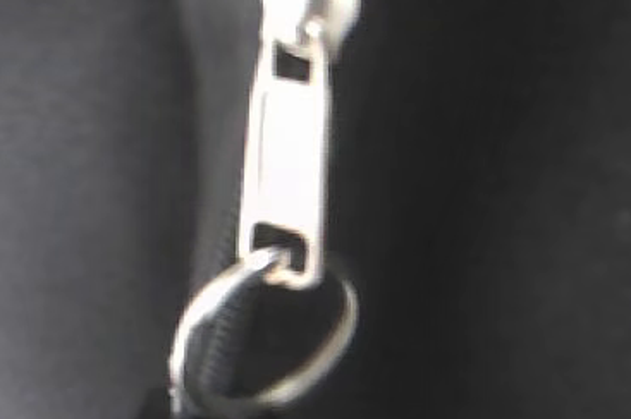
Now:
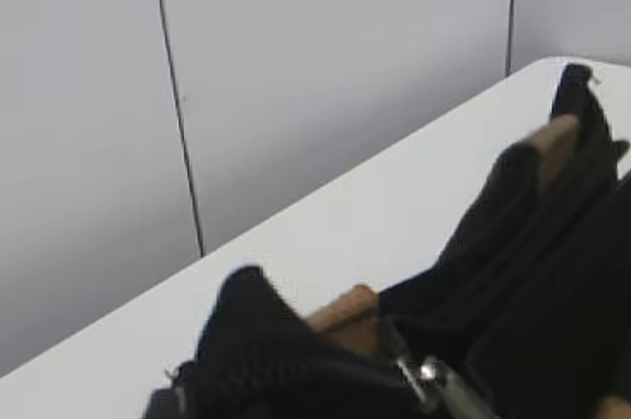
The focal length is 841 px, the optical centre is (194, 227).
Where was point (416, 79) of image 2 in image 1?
out of view
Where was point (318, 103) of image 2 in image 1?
out of view
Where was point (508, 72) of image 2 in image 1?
out of view
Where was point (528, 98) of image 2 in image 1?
out of view
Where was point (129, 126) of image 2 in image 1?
out of view
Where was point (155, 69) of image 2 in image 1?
out of view
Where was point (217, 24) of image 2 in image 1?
out of view
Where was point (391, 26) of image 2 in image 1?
out of view
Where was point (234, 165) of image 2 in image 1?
out of view
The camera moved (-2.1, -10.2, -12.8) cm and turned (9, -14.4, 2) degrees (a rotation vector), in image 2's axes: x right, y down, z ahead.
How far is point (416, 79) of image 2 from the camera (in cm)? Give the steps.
Match in image 1: out of view, so can't triangulate
Depth: about 80.4 cm
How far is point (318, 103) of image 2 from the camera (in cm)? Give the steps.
Match in image 1: out of view, so can't triangulate
Depth: about 73.1 cm
